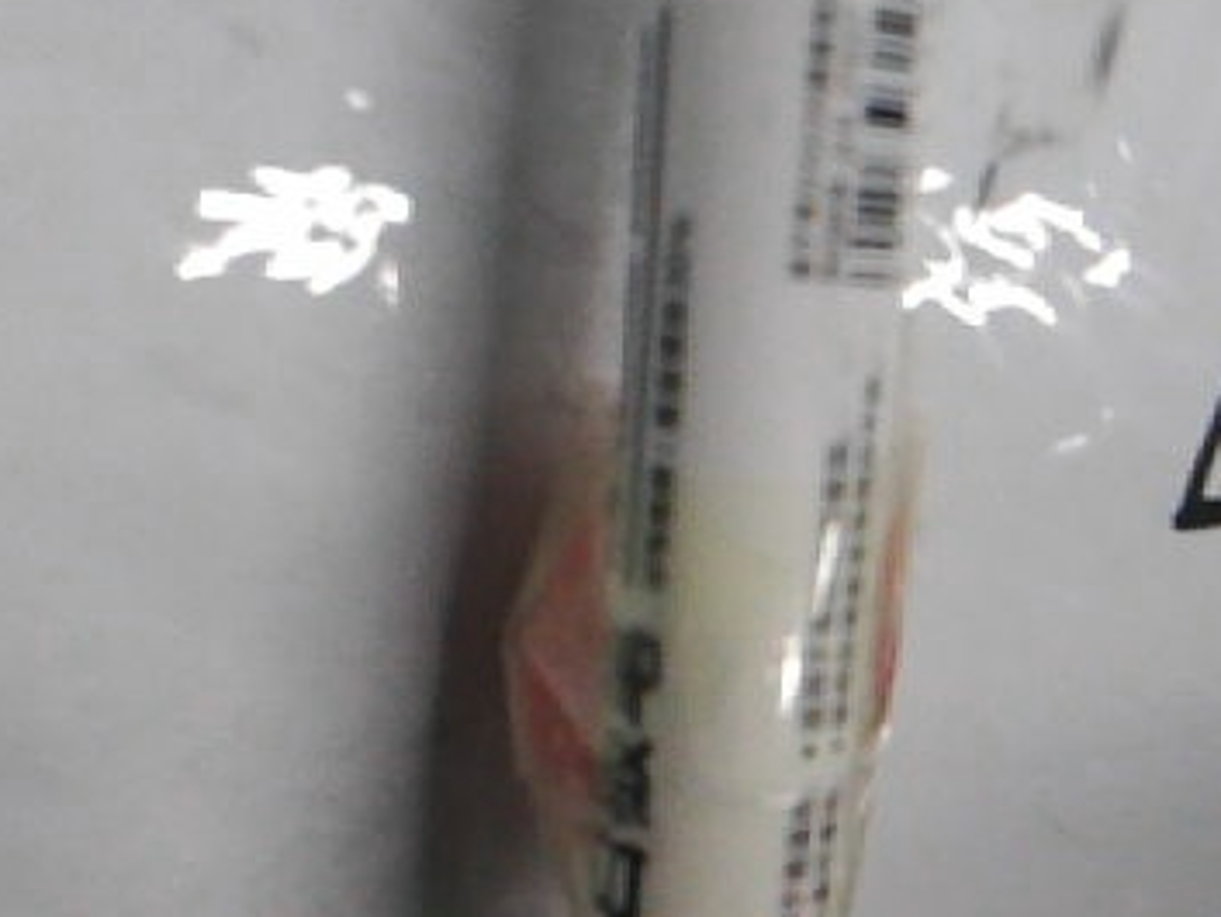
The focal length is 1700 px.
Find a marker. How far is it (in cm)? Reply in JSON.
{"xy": [755, 527], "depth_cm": 9.6}
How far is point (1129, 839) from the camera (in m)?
0.16
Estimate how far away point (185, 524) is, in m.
0.11
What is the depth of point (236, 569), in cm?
11.1
